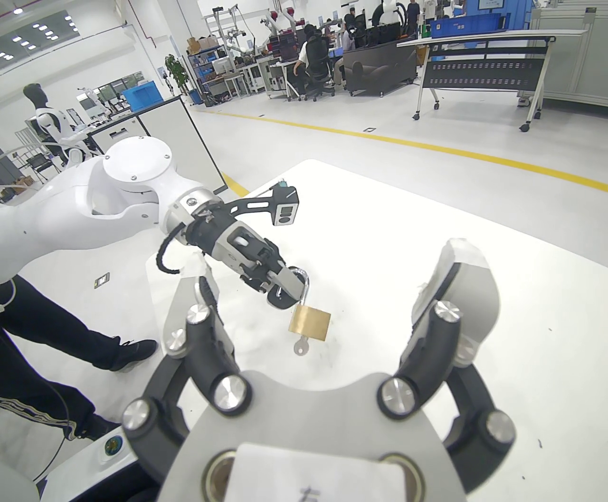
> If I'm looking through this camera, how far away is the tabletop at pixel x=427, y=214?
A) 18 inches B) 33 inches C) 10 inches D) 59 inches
A) 18 inches
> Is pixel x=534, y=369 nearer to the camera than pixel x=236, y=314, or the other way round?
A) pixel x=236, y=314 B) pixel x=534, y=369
B) pixel x=534, y=369
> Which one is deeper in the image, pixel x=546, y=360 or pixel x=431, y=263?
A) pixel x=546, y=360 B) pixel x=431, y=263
B) pixel x=431, y=263
